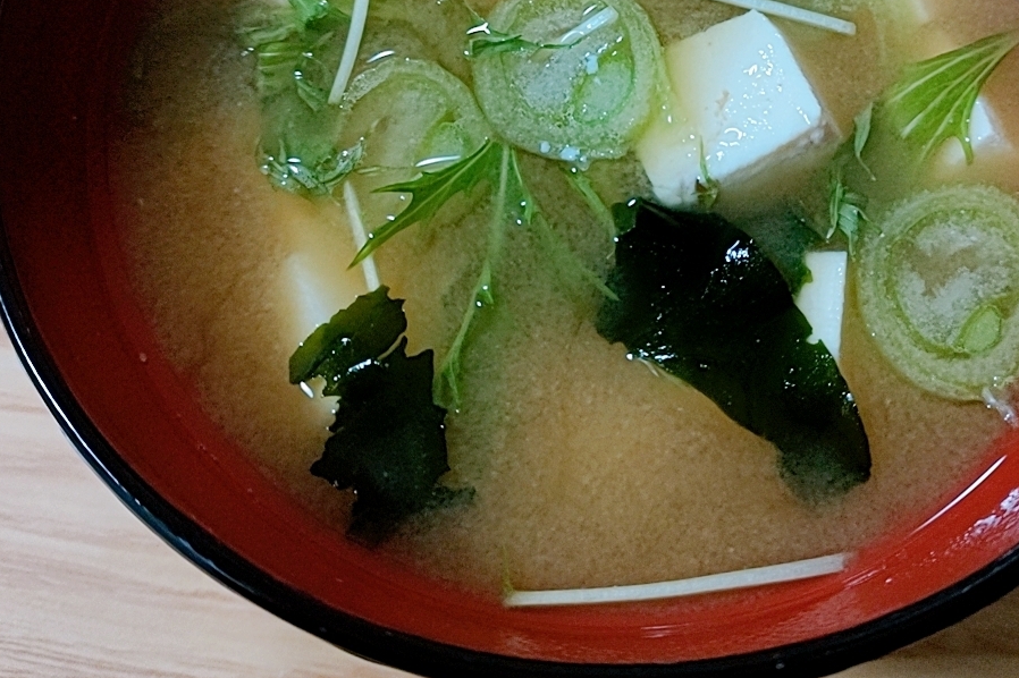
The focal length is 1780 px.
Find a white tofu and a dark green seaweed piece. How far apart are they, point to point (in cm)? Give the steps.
White tofu: pixel (313, 274), depth ≈ 16.3 cm
Dark green seaweed piece: pixel (737, 341), depth ≈ 15.8 cm
Gap across the image ≈ 3.9 cm
Depth gap = 16.3 - 15.8 = 0.5 cm
Total distance = √(gap across the image² + depth gap²) = √(3.9² + 0.5²) = 3.9 cm
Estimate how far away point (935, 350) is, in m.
0.162
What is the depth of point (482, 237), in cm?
16.6
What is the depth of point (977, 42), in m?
0.172
